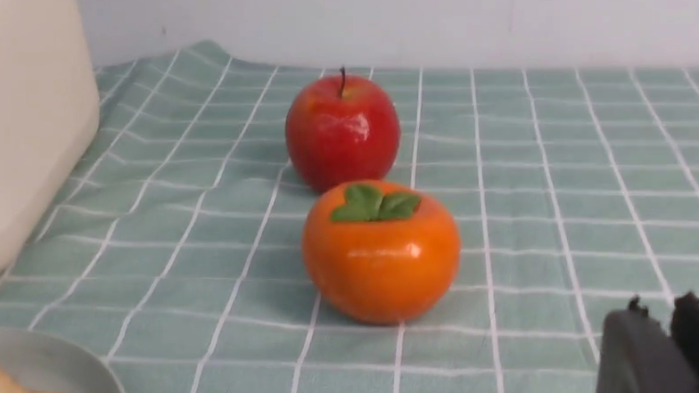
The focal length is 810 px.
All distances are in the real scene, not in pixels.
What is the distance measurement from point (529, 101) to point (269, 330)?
379 millimetres

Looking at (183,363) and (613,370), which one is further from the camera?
(183,363)

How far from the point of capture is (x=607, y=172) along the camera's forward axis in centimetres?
58.8

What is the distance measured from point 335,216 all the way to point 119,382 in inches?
5.39

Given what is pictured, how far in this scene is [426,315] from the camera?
0.446 metres

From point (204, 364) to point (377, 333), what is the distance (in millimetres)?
92

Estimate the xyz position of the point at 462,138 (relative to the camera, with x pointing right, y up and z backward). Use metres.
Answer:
(0.091, 0.047, -0.651)

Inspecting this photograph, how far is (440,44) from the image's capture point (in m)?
0.787

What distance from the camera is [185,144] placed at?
0.663m

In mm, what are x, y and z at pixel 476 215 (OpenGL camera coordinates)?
(84, -12, -539)

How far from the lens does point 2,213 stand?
18.13 inches

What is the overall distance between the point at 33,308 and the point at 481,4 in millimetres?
497

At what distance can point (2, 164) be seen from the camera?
1.502 feet

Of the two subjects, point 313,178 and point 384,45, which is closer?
point 313,178

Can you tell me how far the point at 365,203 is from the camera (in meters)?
0.436

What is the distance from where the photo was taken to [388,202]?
0.437m

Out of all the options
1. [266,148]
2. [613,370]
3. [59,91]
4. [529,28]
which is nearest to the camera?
[613,370]
